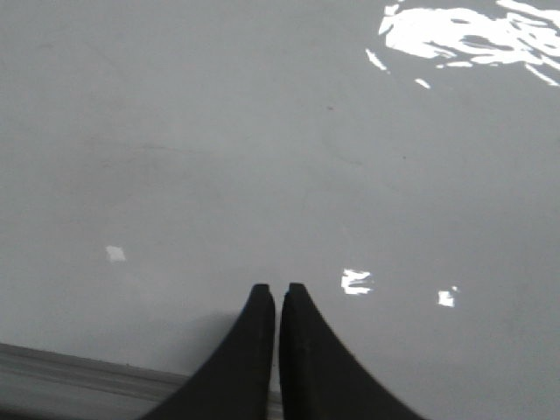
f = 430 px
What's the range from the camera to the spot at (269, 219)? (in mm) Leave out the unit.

151

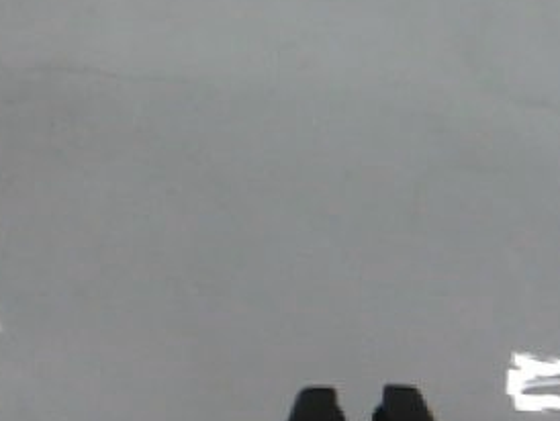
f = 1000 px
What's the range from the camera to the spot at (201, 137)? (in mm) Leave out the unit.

155

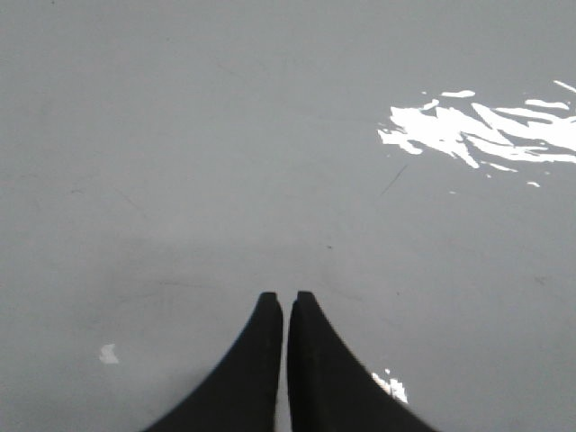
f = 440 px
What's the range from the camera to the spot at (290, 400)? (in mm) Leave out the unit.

104

